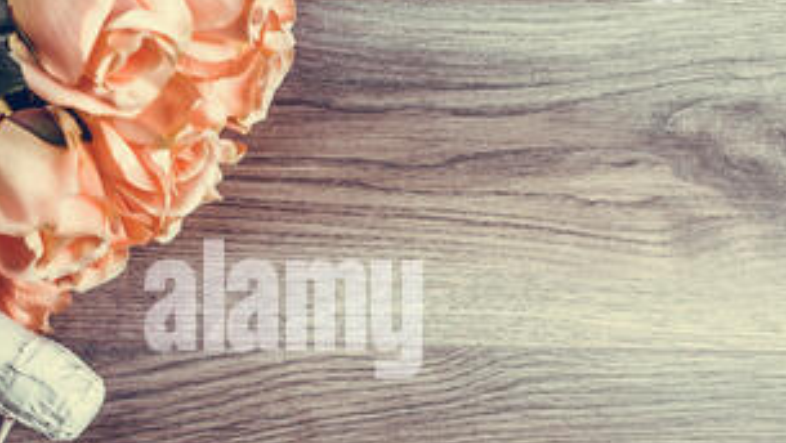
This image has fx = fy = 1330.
Operator: Work out which of the rose bud at <45, 207> and the spot at pixel <575, 372> is closer to the camera.
Robot: rose bud at <45, 207>
Operator: The spot at pixel <573, 32> — depth? I need it in inches. Roughly is fine. Leave out the unit.
Robot: 23
Operator: what's the real distance the spot at pixel <400, 101> to the rose bud at <45, 207>
I need it in inches. Roughly is fine. Leave out the unit.
Robot: 10
Operator: What's the length of the vector from the spot at pixel <573, 32> to the spot at pixel <575, 372>? I need it in inches. Roughly is fine. Leave out the unit.
Robot: 6
Operator: Depth of the spot at pixel <400, 101> from the viewer? I need it in inches. Roughly is fine. Leave out the unit.
Robot: 23
Operator: Work out how far the spot at pixel <204, 284> is from the camera's viewpoint. I need it in inches. Roughly is fine. Leave out the unit.
Robot: 23
